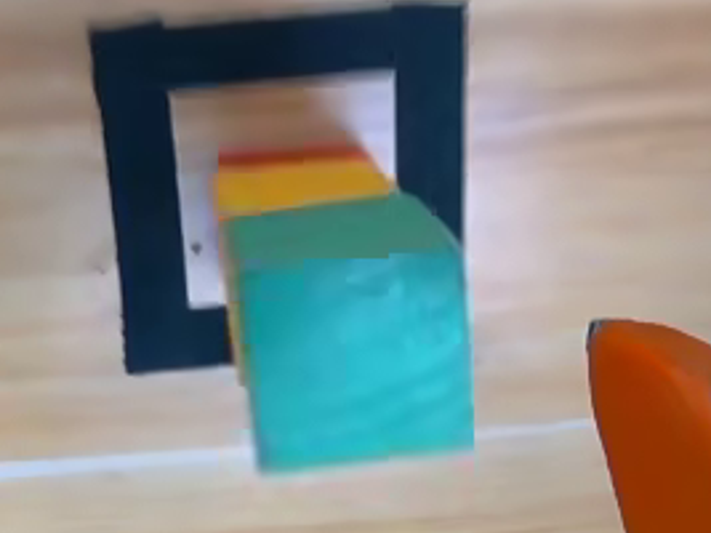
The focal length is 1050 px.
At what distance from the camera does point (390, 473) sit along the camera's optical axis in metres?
0.34

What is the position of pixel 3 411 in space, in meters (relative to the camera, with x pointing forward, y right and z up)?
(0.311, -0.108, -0.045)

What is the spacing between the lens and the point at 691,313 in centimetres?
33.3

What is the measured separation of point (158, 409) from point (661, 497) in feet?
0.72

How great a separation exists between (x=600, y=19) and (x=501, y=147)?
4.3 cm

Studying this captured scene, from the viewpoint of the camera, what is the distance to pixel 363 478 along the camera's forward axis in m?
0.34

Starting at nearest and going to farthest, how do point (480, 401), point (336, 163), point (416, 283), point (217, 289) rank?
point (416, 283) < point (336, 163) < point (217, 289) < point (480, 401)

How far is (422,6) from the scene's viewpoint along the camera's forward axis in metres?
0.29

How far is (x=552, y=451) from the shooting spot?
1.119 feet

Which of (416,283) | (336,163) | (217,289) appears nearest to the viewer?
(416,283)

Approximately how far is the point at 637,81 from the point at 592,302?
0.216 ft

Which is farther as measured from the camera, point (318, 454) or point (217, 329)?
point (217, 329)

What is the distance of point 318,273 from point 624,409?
0.243 feet

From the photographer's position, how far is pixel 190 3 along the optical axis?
284 millimetres

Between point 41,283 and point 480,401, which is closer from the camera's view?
point 41,283

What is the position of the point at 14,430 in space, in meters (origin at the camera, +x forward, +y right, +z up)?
(0.314, -0.106, -0.051)

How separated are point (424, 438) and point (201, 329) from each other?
12.4 cm

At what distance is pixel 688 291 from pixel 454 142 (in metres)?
0.09

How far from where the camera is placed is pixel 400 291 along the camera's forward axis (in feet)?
0.64

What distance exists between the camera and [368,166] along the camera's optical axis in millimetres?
279

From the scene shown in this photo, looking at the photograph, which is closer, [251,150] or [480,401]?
[251,150]

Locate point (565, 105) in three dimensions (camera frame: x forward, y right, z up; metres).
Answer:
(0.308, 0.058, 0.045)

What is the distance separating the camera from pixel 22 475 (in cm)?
31.8
